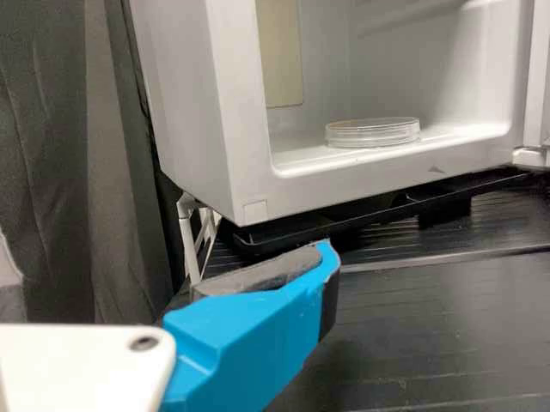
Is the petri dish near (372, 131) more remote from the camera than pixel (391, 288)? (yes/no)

Yes

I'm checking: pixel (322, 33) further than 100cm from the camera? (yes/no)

No

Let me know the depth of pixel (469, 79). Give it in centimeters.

Pixel (469, 79) sits about 40.6cm away.

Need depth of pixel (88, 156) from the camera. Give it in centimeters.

Maybe 82.0cm.

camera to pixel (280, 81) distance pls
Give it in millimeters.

It's about 557mm away.

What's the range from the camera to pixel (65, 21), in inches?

Around 29.7in.

